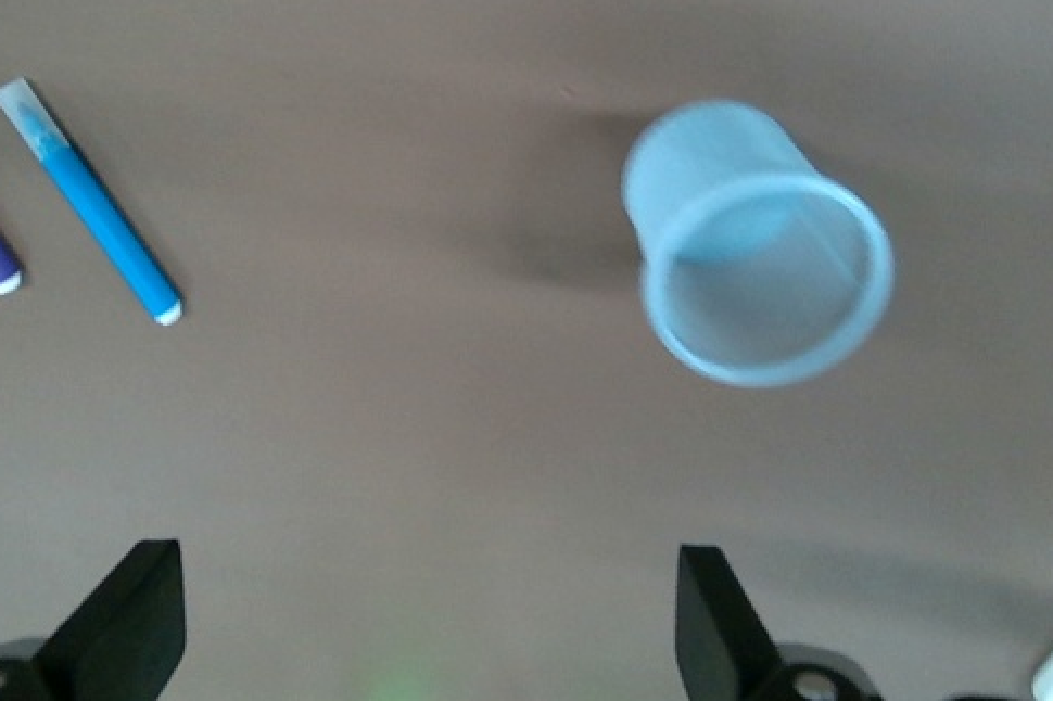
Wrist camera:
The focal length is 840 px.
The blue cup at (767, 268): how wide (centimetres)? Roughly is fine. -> 8cm
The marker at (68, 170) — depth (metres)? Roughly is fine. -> 0.39m
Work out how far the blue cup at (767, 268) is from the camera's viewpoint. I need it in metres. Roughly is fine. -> 0.39m
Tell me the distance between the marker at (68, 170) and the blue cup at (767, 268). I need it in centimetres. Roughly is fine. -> 33cm
